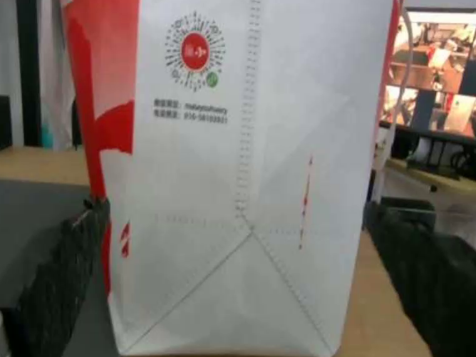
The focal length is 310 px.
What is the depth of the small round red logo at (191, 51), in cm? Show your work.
Real size ≈ 2.1 cm
Opposite edges: (180, 51), (209, 51)
Size in the image = 209 - 180 = 29 px
Depth = focal length · real size / size in the image = 310 · 2.1 / 29 = 22.4 cm
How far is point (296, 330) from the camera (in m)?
0.26
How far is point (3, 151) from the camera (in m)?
0.75
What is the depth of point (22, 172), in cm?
65.6
